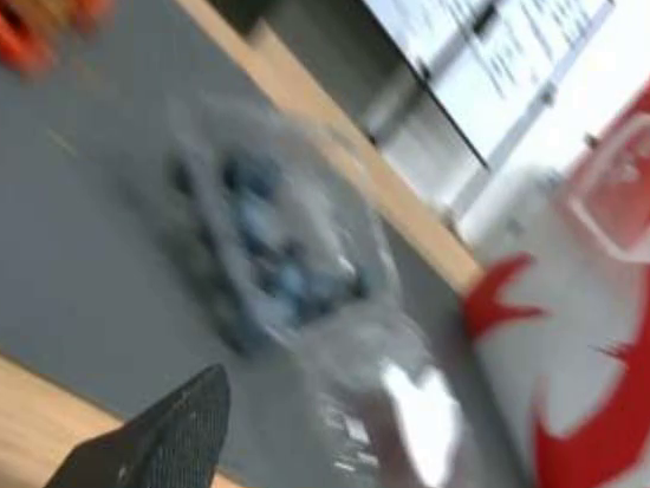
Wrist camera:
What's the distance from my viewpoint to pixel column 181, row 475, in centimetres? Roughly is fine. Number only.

10

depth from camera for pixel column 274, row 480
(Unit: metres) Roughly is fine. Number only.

0.24

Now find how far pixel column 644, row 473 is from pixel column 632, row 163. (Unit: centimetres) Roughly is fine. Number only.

23

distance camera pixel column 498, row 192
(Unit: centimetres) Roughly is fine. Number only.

305

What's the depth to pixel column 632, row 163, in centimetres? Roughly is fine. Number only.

51

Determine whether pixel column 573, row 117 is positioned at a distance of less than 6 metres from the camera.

yes

